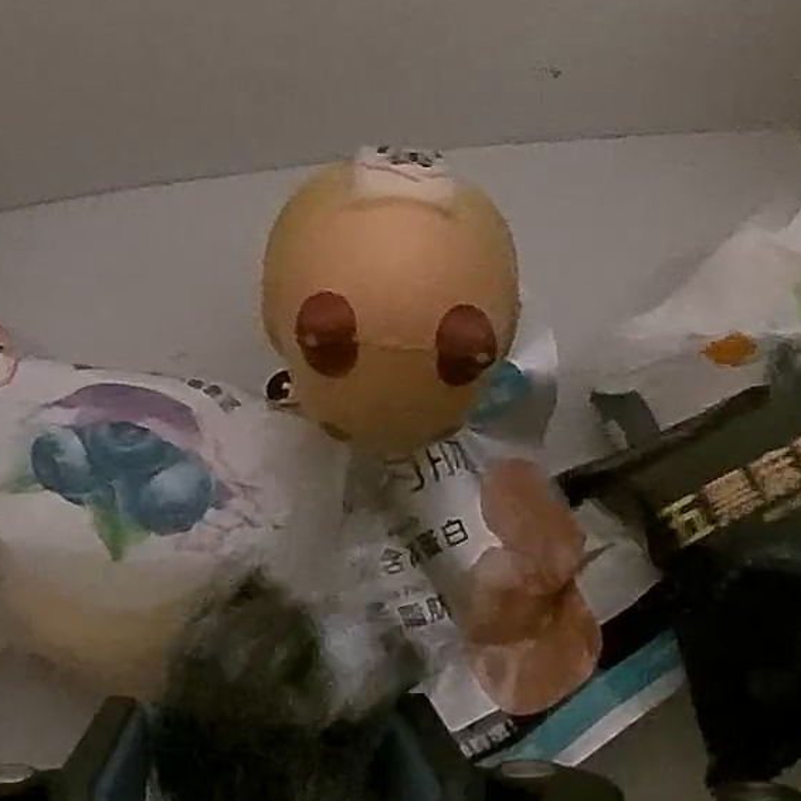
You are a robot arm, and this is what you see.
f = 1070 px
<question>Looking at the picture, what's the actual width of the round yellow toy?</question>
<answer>It measures about 1.7 inches.</answer>
